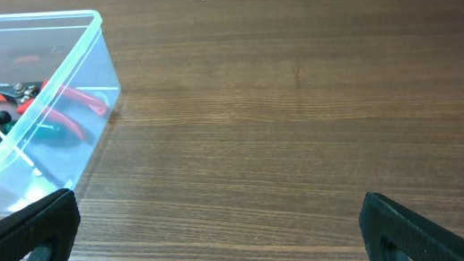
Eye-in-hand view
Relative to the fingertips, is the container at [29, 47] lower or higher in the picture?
Higher.

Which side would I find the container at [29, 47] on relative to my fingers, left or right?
Left.

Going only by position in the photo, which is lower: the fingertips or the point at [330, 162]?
The fingertips.

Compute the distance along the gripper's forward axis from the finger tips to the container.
27 cm.

